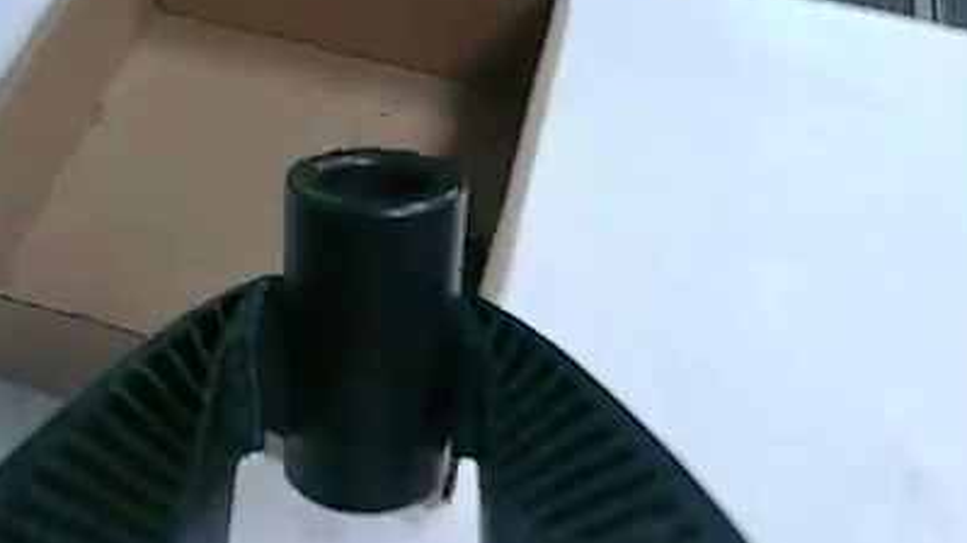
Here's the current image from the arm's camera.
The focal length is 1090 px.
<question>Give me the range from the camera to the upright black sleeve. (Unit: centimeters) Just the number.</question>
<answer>13.2</answer>
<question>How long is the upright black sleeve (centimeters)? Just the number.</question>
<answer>4.7</answer>
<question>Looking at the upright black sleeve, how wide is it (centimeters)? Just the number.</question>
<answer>2.3</answer>
